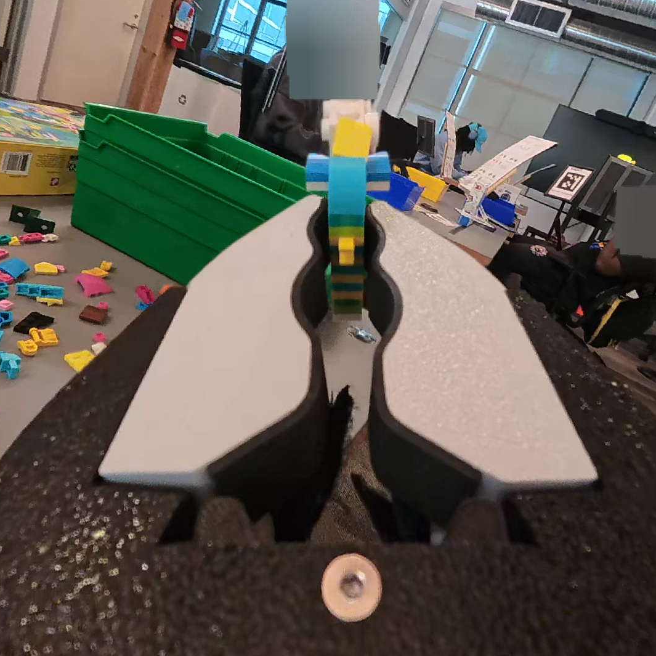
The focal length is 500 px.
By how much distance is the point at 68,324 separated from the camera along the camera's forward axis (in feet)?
1.235

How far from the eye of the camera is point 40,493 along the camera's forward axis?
6.7 centimetres

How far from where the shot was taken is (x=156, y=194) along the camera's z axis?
46.7 cm

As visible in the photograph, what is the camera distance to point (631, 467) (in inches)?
2.66

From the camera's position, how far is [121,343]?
0.085 m

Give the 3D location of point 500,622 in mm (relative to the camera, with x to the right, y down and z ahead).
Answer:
(17, 27, 52)

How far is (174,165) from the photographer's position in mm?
450

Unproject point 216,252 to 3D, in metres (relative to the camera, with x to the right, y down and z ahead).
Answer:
(-0.104, -0.079, 0.467)

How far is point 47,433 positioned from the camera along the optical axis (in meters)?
0.073

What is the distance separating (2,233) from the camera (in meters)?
0.455

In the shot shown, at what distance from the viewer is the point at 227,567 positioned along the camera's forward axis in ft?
0.186
